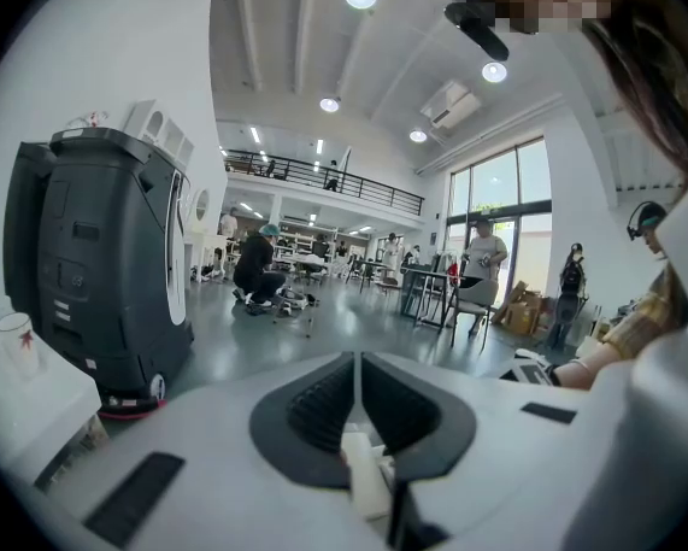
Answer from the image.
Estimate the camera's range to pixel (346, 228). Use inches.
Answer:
277.3in
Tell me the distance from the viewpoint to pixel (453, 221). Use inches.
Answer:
199.4in
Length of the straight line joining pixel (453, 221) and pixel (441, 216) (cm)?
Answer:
43.8cm
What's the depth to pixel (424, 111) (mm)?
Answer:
3471mm
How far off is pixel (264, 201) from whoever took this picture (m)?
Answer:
5.607m
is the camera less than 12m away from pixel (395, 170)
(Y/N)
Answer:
Y
